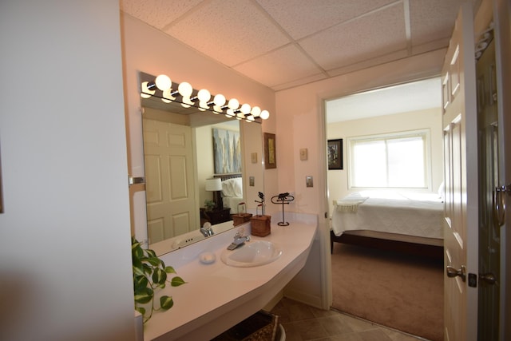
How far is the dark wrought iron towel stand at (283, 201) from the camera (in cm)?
216.8
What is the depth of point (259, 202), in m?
2.016
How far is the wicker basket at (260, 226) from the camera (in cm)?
181.5
